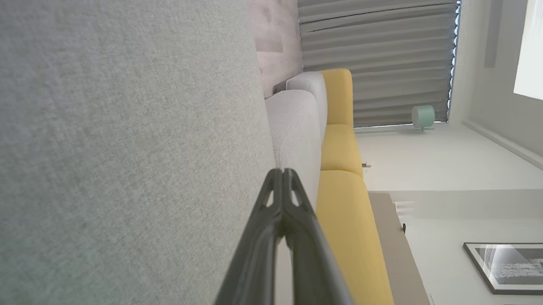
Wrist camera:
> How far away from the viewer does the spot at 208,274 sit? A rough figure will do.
Looks like 0.18 m.
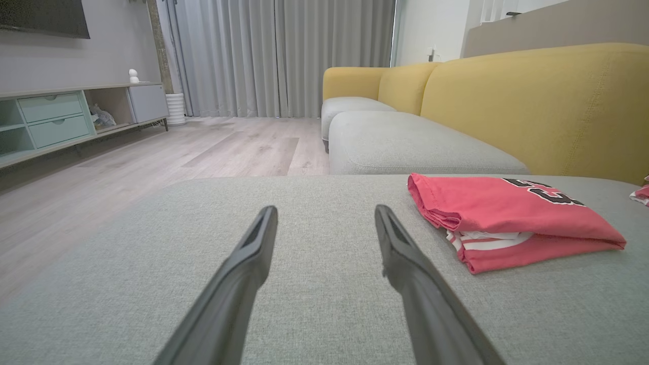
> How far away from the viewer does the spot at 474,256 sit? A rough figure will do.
Looks like 0.24 m.
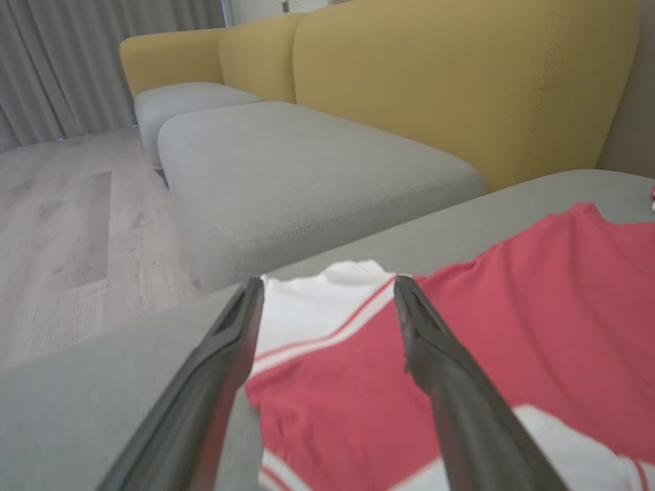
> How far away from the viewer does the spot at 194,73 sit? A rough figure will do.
Looks like 2.31 m.
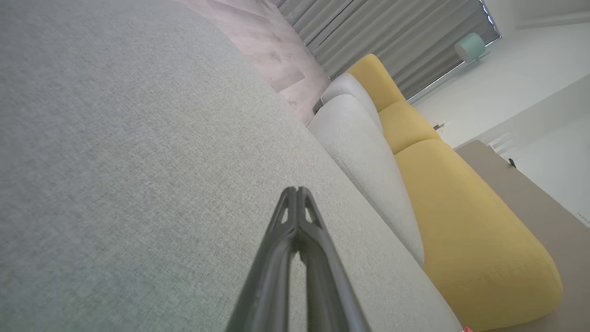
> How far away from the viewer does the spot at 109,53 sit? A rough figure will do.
Looks like 0.17 m.
